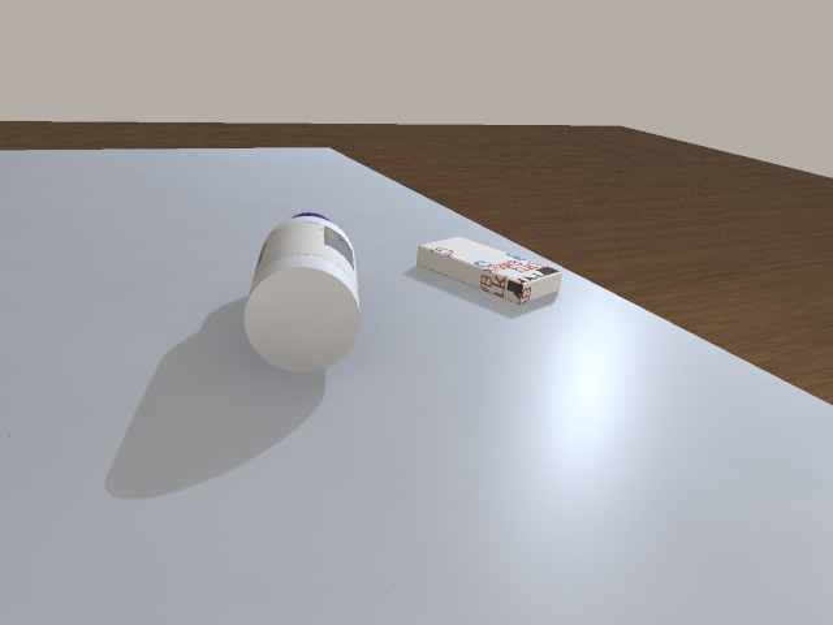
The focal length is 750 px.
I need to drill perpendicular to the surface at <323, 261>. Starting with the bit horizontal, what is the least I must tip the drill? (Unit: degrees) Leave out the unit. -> 72
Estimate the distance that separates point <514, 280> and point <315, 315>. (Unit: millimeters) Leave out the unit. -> 130
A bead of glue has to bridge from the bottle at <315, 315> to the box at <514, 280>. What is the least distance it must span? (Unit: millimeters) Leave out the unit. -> 58
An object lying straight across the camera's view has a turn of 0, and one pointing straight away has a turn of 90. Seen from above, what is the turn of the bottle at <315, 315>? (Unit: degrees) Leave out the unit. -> 84
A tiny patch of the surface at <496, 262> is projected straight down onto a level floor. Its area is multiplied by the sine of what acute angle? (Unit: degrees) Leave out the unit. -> 90
